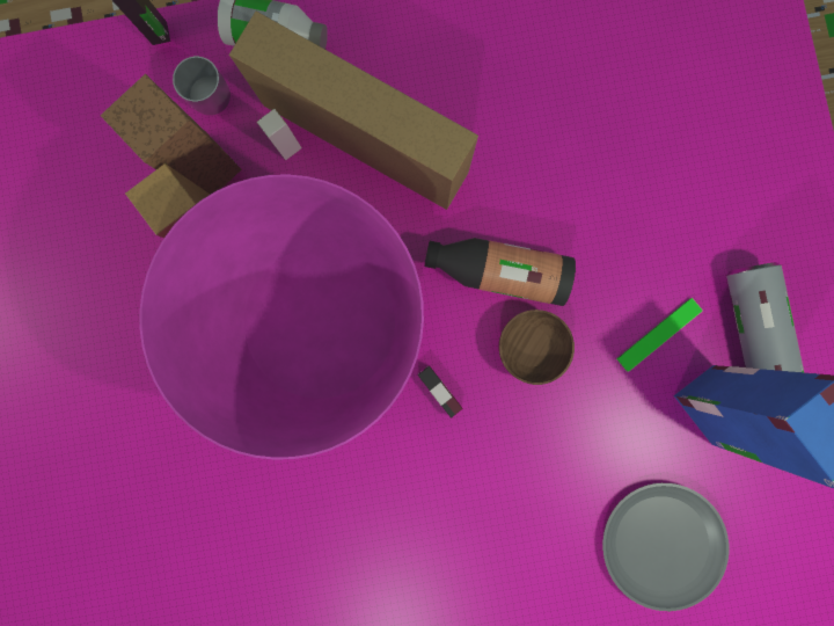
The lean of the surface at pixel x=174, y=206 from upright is 90 degrees.
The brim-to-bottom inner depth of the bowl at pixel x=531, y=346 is 3 centimeters.
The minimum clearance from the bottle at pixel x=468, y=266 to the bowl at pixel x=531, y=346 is 1 centimeter.
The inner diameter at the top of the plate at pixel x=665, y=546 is 13 centimeters.
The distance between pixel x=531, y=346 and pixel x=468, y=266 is 13 centimeters.
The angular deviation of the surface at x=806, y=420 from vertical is 90 degrees.
